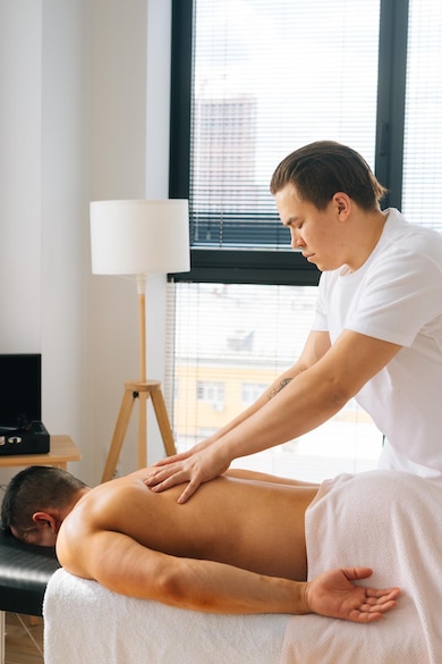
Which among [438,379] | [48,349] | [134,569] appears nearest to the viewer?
[134,569]

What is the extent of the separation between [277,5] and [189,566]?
274 centimetres

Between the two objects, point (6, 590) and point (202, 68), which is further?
point (202, 68)

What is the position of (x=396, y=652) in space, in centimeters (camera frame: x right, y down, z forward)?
(29, 53, 144)

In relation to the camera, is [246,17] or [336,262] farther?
[246,17]

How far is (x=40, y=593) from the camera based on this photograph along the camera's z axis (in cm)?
178

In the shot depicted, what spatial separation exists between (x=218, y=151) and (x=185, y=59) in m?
0.42

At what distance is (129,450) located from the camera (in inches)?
141

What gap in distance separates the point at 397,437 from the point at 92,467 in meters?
1.97

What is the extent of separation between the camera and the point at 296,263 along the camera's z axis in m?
3.64

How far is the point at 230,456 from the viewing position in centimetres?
179

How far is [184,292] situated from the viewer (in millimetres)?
3772

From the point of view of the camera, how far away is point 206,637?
1532mm

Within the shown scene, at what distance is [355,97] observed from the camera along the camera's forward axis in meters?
3.58

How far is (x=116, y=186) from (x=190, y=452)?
178 centimetres

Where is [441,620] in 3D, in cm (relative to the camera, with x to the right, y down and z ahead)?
(37, 49, 146)

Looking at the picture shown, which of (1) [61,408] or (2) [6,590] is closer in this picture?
(2) [6,590]

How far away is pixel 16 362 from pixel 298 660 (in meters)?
1.83

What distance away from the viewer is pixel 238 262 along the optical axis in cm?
371

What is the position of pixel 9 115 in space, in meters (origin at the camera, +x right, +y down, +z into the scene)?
(-0.76, -0.78, 3.09)

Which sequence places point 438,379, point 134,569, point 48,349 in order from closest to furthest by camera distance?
point 134,569 < point 438,379 < point 48,349

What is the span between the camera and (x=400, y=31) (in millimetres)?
3505

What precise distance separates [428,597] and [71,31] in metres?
2.61
